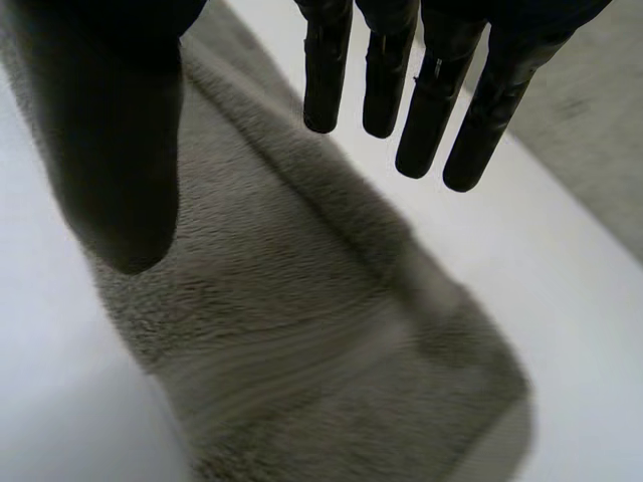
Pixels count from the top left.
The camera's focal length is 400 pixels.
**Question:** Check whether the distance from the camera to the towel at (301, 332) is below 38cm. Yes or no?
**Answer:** Yes

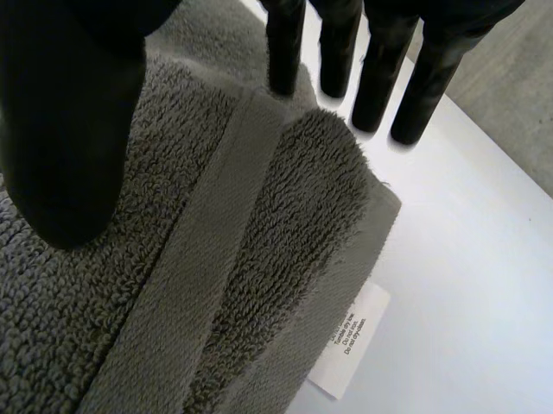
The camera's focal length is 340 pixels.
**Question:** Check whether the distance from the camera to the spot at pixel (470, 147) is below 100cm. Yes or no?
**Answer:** Yes

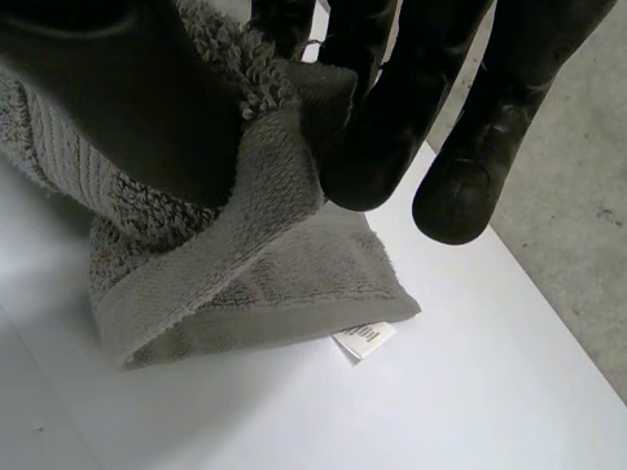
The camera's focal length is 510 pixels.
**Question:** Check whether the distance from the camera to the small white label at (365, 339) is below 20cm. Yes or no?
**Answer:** No

